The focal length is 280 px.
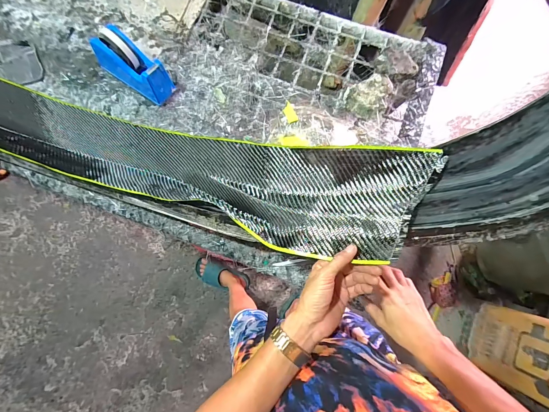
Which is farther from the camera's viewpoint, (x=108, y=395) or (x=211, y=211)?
(x=108, y=395)

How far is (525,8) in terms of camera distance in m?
1.74

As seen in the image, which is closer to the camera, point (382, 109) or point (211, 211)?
point (211, 211)

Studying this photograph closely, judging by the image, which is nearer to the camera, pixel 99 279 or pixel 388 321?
pixel 388 321

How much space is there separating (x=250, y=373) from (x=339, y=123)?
428 millimetres

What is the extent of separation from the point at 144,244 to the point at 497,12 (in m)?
2.55

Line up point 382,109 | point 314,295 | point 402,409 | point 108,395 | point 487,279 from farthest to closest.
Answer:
point 487,279 → point 108,395 → point 382,109 → point 314,295 → point 402,409

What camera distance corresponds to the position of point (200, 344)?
132.4cm

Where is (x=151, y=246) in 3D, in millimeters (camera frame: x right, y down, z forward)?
(-591, 196, 1338)

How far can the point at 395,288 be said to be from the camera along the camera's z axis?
1.521ft

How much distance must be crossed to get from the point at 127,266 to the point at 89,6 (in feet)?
3.50

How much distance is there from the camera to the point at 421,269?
142.8cm

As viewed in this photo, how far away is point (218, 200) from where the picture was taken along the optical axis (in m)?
0.52

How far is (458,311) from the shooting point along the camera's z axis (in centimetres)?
139.1

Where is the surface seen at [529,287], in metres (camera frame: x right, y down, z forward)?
(1.180, 0.380, 1.289)

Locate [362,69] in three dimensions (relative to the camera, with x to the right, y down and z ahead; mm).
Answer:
(209, -324, 663)

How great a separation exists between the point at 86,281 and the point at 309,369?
4.343ft

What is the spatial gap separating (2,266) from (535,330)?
2289 mm

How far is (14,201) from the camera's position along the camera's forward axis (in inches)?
51.50

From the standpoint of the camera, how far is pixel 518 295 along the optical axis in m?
1.40

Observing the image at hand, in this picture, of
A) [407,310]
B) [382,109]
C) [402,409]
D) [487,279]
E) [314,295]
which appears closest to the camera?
[402,409]

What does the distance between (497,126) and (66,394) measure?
1.83 meters

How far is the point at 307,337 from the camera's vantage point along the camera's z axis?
35.8 cm
